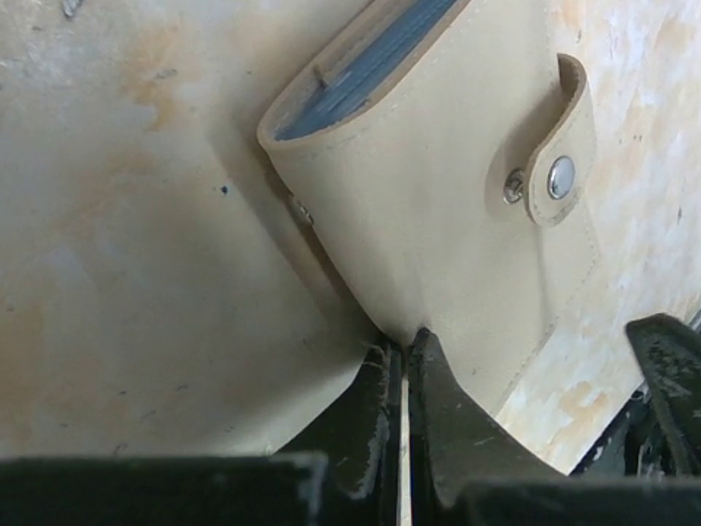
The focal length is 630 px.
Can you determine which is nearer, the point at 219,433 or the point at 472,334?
the point at 219,433

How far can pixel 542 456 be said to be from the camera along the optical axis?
0.803 ft

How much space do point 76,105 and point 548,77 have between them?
0.098 meters

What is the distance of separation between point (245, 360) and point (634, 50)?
17.3 centimetres

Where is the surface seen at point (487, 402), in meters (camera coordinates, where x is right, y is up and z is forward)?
(0.038, -0.039, 0.172)

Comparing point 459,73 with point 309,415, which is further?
point 309,415

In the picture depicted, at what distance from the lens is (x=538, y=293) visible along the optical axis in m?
0.172

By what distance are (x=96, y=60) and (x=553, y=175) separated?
0.314 ft

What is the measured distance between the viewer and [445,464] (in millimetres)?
73

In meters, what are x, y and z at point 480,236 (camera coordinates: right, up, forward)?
(0.030, 0.006, 0.141)

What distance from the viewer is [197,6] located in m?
0.100

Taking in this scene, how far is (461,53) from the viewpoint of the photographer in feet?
0.371

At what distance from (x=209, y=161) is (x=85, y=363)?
38 millimetres

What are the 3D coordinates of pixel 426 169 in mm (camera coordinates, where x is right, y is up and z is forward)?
(14, 17, 117)

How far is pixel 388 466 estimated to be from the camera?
0.075 meters

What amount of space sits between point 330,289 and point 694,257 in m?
0.263

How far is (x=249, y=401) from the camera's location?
0.422 ft

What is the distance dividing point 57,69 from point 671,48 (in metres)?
0.223

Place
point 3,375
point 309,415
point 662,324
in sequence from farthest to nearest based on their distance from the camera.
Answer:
1. point 309,415
2. point 662,324
3. point 3,375

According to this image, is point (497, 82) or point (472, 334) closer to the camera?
point (497, 82)

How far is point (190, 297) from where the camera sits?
0.371 feet

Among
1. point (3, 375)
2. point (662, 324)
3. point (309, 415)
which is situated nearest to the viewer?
point (3, 375)

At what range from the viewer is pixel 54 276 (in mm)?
96
